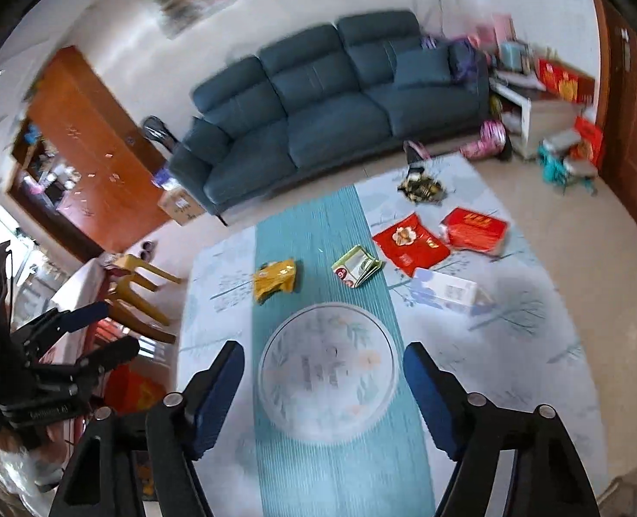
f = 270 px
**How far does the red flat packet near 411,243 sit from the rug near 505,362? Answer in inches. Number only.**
9.2

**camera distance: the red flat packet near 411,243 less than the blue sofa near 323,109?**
yes

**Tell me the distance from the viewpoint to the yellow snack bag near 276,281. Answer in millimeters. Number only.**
447

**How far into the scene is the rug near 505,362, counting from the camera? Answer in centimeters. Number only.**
25.5

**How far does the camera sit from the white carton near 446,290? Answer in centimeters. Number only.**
31.5

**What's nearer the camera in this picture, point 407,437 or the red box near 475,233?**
point 407,437

